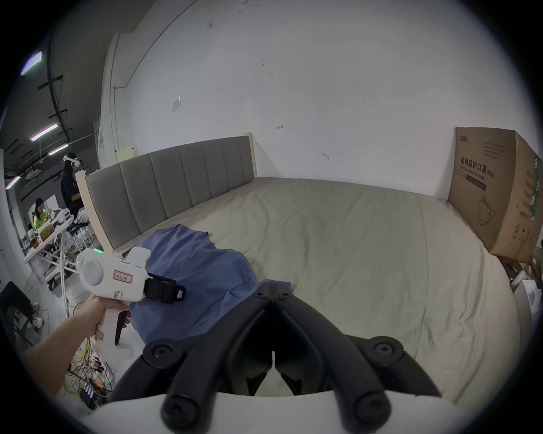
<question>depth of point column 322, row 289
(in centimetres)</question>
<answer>30</answer>
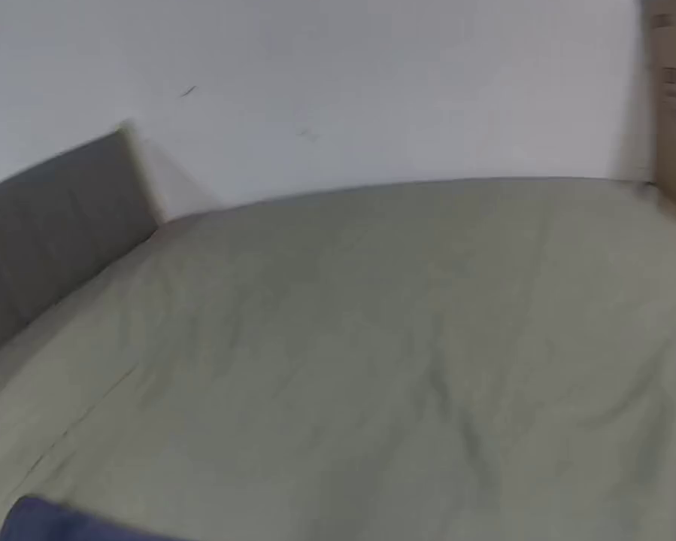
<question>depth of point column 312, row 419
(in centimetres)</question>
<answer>39</answer>
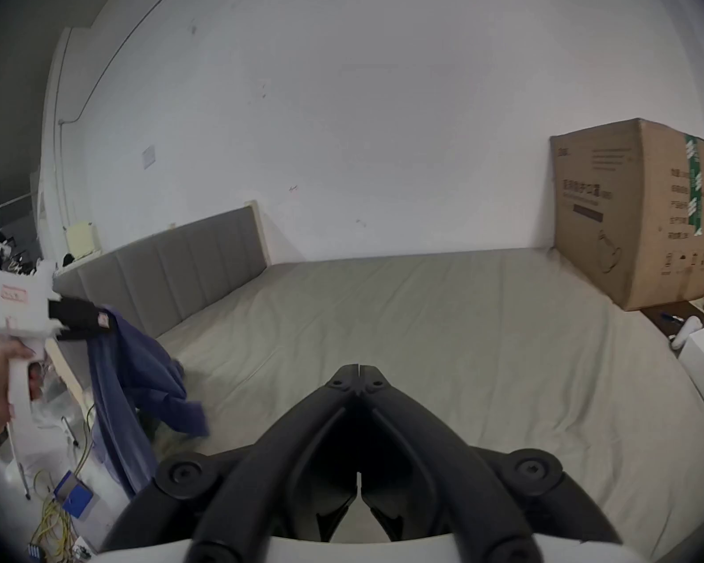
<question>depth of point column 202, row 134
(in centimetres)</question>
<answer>124</answer>
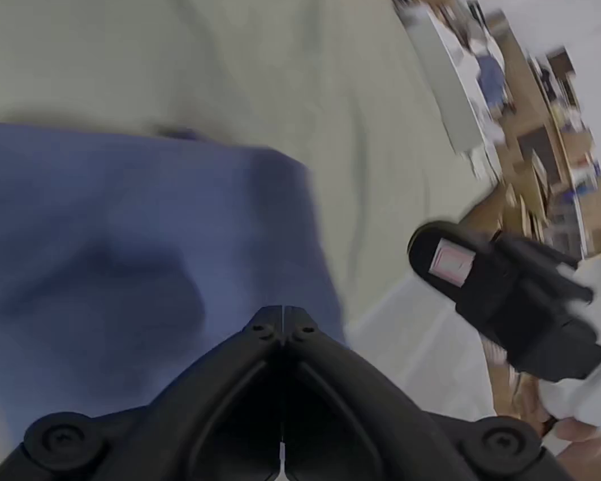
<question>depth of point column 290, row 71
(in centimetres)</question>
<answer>26</answer>
